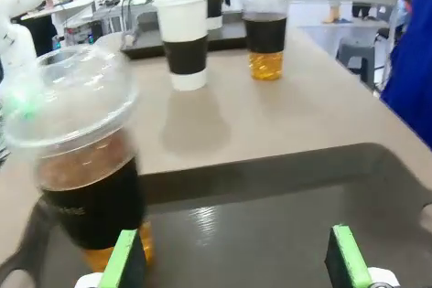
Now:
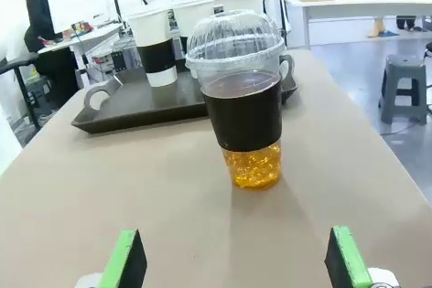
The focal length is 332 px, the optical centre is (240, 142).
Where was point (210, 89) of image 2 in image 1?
[253, 16]
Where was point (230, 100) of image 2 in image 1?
[263, 22]
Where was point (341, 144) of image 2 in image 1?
[315, 64]
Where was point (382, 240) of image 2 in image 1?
[343, 99]
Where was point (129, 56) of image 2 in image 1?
[107, 25]
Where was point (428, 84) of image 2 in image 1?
[377, 66]
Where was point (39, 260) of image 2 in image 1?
[132, 117]
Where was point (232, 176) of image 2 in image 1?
[254, 72]
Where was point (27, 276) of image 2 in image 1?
[127, 124]
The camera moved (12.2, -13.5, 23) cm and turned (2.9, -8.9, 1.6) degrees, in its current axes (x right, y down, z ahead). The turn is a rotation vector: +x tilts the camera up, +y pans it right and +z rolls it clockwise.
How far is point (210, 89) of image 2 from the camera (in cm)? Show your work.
In image 1: (253, 16)
Lens distortion: too large to triangulate
Depth: about 29.0 cm
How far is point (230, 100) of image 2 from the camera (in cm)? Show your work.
In image 1: (263, 22)
Lens distortion: too large to triangulate
Depth: about 28.6 cm
